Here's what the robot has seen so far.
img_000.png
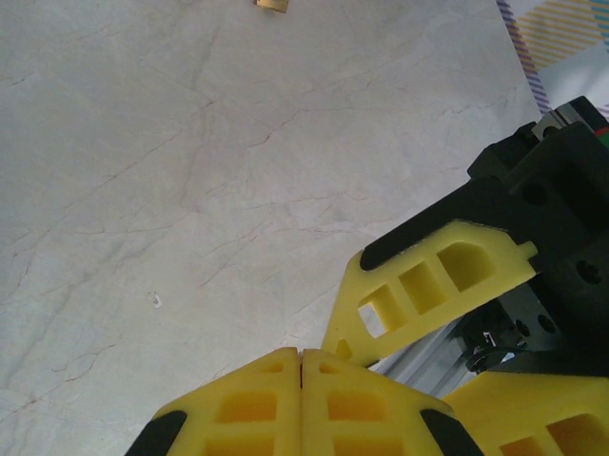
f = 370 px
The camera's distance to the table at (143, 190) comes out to 26.6 cm.
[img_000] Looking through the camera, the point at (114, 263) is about 25.2 cm away.
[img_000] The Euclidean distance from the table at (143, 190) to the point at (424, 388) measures 32.4 cm.
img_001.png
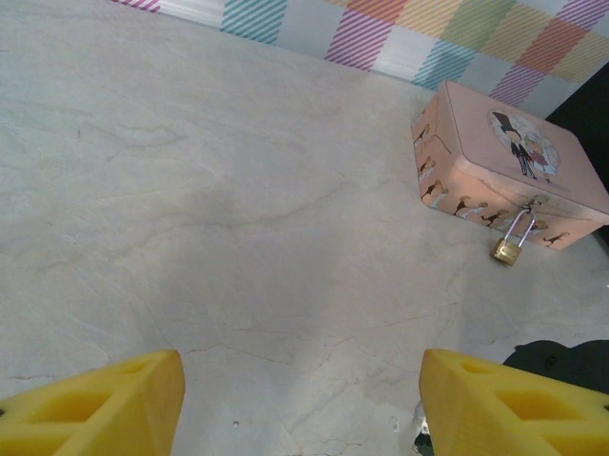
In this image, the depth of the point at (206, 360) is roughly 29.3 cm.
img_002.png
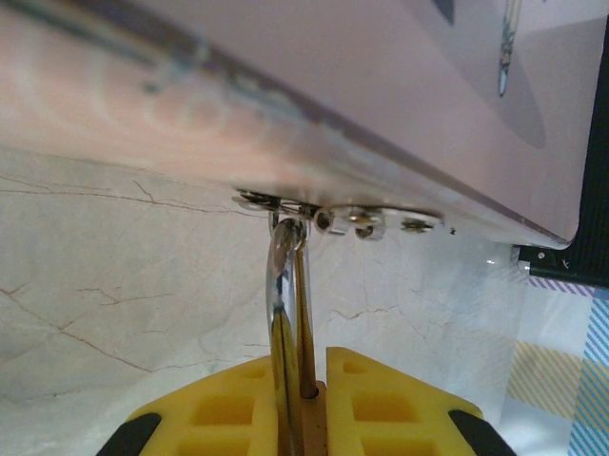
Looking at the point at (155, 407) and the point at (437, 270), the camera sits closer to the point at (155, 407).
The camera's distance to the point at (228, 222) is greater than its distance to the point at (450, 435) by 7.0 cm.
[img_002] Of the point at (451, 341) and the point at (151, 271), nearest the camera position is the point at (151, 271).
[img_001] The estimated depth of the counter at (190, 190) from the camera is 37.7 cm.
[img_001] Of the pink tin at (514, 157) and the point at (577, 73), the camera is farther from the point at (577, 73).
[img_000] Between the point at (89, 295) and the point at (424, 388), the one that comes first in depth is the point at (89, 295).
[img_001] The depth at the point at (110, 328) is 28.2 cm.
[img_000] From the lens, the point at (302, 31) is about 35.3 cm away.
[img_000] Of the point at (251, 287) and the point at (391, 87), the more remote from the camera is the point at (391, 87).
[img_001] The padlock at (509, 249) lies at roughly 46.7 cm from the camera.
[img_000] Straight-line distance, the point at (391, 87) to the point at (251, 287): 26.5 cm.
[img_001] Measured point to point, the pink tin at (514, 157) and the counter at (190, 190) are 39.7 cm apart.
